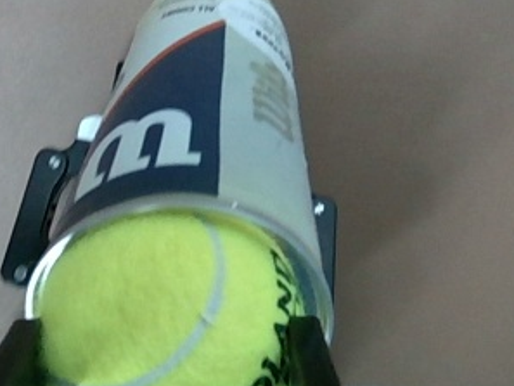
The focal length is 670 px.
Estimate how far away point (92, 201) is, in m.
0.17
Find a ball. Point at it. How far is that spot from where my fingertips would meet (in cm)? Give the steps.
Where the fingertips would meet: pixel (166, 347), depth ≈ 16.4 cm
Ball: pixel (165, 308), depth ≈ 14.2 cm
Ahead = object depth - fingertip depth = 14.2 - 16.4 = -2.2 cm
Right of the fingertips ≈ 0.1 cm
Down from the fingertips ≈ -1.6 cm
Distance = √(ahead² + right² + down²) = √((-2.2)² + 0.1² + (-1.6)²) = 2.7 cm
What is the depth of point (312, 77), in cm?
36.4
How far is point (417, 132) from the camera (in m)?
0.38
